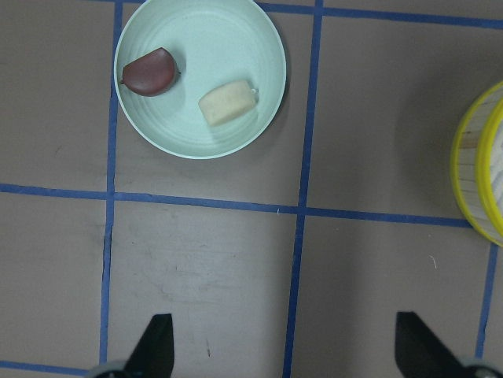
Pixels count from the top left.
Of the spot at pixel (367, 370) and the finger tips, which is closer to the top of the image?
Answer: the finger tips
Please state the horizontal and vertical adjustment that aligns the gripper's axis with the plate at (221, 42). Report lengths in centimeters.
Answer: left 5.1cm, then up 20.3cm
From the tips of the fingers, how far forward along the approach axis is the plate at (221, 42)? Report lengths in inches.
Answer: 11.7in
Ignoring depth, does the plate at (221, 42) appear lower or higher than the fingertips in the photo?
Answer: higher
